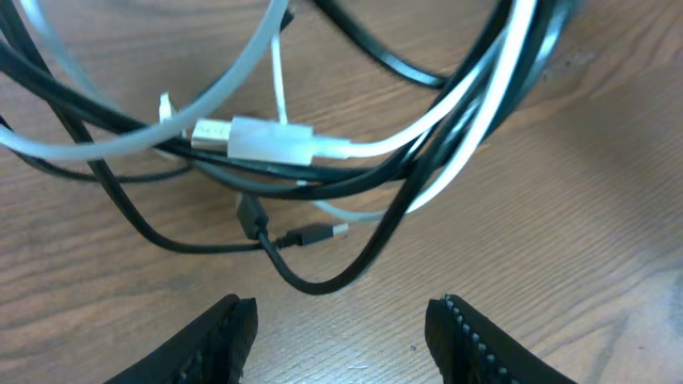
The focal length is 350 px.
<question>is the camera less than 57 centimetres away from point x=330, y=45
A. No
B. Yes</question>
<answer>B. Yes</answer>
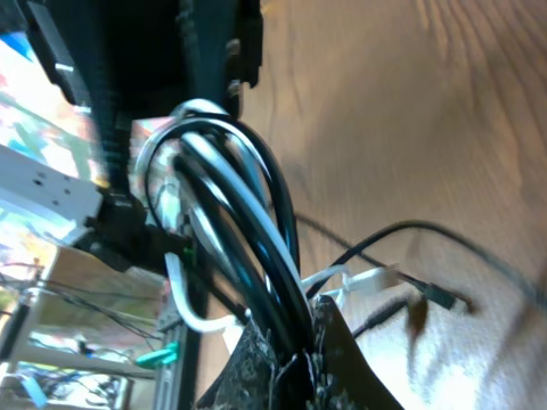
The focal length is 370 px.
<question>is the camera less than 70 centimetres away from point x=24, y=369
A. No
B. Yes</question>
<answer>A. No</answer>
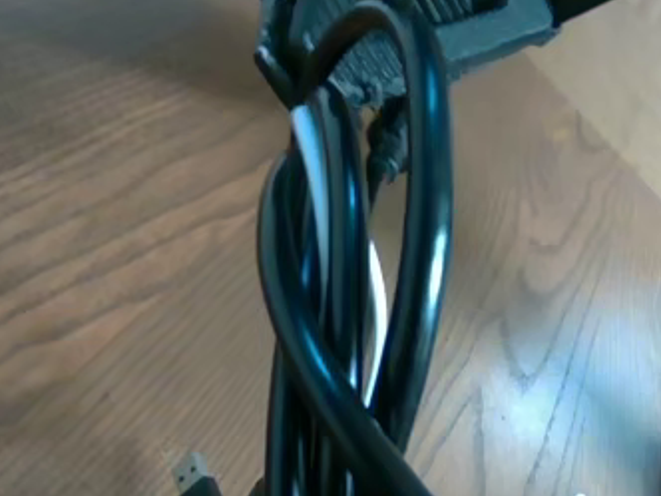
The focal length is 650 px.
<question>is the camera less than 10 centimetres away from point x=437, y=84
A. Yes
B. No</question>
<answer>A. Yes</answer>
